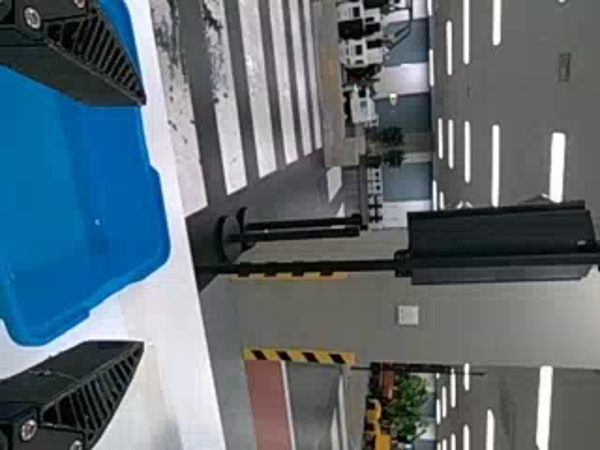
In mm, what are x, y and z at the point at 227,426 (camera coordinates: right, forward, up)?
(-481, 2683, -1343)

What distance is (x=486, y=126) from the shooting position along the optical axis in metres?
6.363

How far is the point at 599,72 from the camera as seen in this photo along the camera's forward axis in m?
3.161

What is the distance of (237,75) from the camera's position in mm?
3044

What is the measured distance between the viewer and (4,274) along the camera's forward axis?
0.307 m

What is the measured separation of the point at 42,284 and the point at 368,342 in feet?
8.173

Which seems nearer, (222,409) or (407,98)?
(222,409)

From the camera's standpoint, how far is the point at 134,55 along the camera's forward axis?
18.59 inches

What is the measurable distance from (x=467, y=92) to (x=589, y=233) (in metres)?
6.869

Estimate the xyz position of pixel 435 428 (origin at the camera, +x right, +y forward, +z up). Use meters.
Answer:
(3.422, 10.239, -5.138)

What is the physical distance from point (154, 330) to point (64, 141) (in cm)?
30.3

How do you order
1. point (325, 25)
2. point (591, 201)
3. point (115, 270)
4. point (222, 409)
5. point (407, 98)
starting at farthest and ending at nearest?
point (407, 98) → point (325, 25) → point (591, 201) → point (222, 409) → point (115, 270)

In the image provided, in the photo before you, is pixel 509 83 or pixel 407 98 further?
pixel 407 98

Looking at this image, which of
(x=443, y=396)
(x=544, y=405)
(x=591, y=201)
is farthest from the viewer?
(x=443, y=396)

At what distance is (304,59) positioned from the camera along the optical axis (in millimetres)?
5494

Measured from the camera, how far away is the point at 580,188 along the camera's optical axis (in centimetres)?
350.6

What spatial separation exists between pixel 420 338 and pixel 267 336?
103.3cm

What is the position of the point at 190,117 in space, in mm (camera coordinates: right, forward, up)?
(-634, 2328, 624)

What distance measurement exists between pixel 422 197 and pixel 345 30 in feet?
17.313

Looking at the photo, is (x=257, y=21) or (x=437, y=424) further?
(x=437, y=424)

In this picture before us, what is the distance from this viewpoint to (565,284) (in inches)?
90.56

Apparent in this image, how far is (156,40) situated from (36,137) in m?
1.833

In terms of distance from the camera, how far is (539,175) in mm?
4386
